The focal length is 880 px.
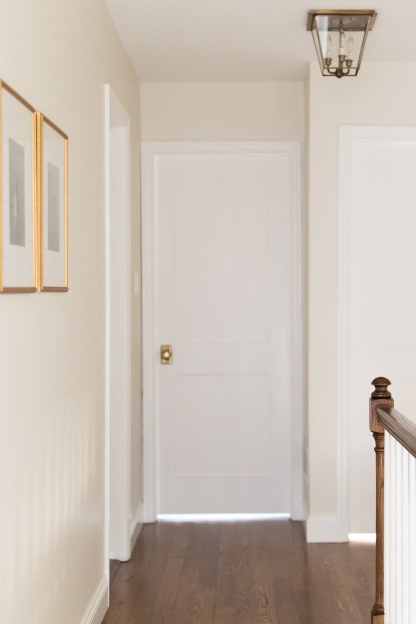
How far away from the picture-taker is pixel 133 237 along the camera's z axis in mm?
4653

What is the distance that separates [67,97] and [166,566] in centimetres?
226

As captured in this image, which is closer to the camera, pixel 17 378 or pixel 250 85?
pixel 17 378

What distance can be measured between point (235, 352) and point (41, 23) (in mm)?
2768

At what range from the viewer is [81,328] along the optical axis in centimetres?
307

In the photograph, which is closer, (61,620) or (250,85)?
(61,620)

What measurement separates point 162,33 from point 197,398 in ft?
6.58

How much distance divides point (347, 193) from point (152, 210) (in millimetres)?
1130

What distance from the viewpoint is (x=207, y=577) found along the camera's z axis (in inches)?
154

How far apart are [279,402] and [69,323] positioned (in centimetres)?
235

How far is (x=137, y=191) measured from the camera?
191 inches

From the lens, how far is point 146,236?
499cm

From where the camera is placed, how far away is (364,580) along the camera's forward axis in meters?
3.82

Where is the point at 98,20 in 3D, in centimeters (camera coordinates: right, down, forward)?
(-41, -110, 346)

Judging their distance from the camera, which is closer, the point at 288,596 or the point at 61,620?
the point at 61,620

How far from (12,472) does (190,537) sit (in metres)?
2.68

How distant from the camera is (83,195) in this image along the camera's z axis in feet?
10.3

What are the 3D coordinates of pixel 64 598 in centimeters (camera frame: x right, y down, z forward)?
(-45, 90, 274)

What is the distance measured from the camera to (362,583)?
3.77m

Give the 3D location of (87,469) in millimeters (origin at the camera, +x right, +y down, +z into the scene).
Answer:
(-430, 565, 3154)

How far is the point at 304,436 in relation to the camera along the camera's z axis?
15.9ft

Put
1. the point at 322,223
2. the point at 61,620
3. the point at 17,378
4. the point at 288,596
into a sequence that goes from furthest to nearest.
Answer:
the point at 322,223 > the point at 288,596 > the point at 61,620 > the point at 17,378

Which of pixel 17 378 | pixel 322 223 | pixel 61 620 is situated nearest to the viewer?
pixel 17 378
